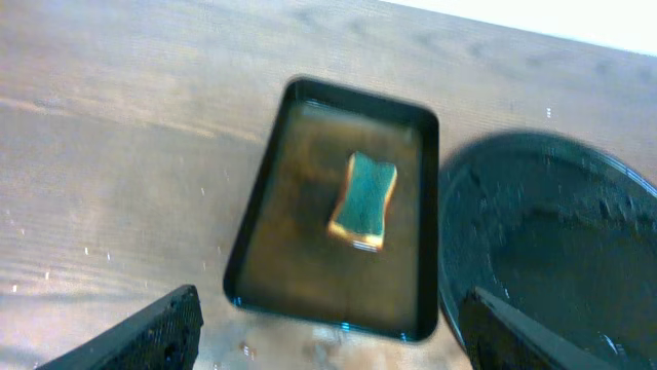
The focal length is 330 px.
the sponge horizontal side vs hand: right
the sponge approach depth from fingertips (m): 0.20
